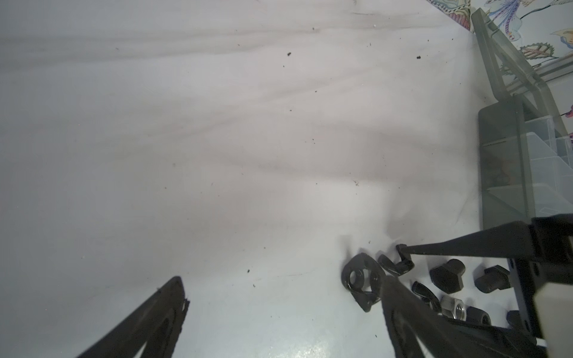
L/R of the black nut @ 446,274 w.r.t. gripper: right
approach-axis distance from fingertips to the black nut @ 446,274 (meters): 0.08
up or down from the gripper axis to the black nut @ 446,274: down
